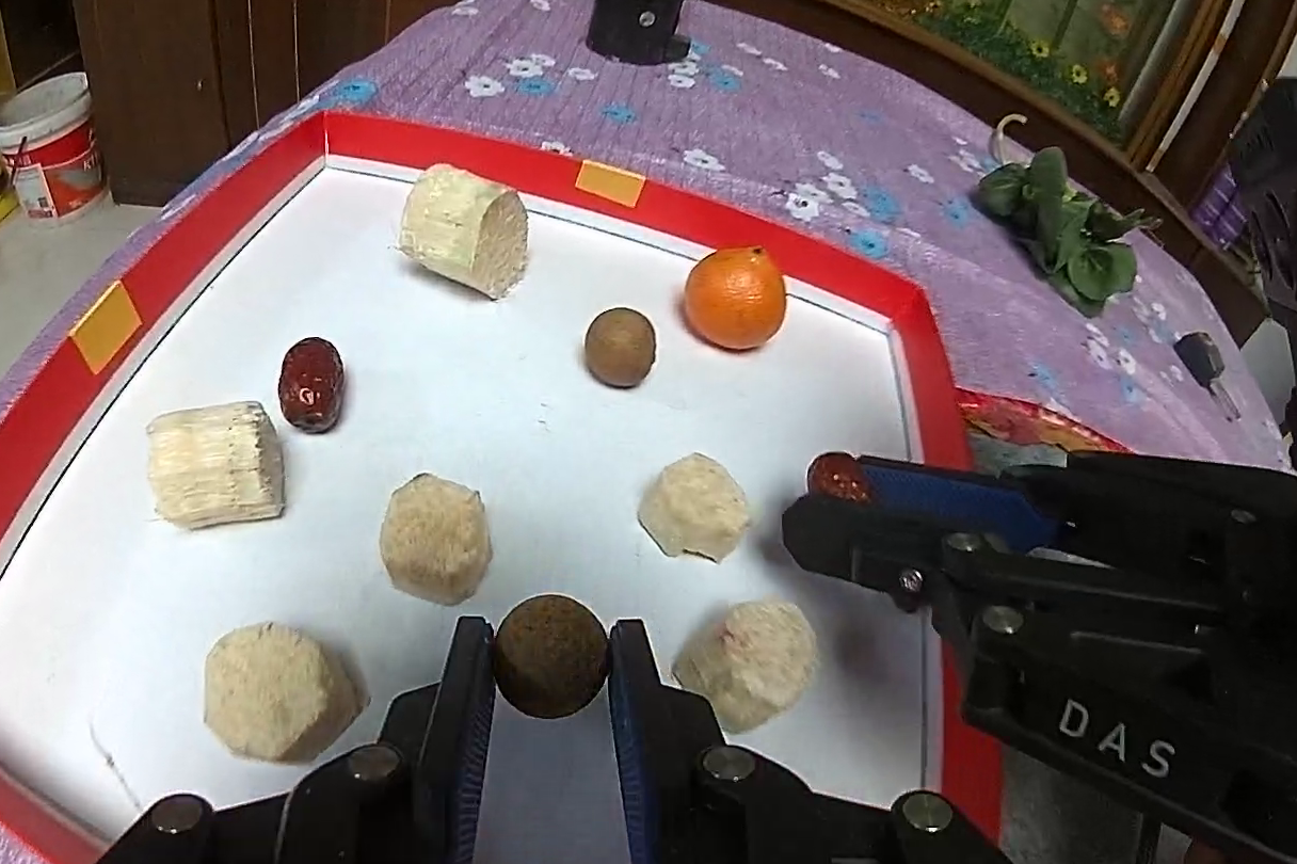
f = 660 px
What width must the gripper clear to close on the brown round fruit? Answer: about 2.1 cm
At what distance from the camera does the black holder appear? Answer: about 35.1 cm
What depth would a depth sensor at the camera report for the red-rimmed white tray? Answer: about 21.1 cm
Could you work out the distance between the red-rimmed white tray at [932, 345] and the red date at [310, 384]? Answer: about 21.0 cm
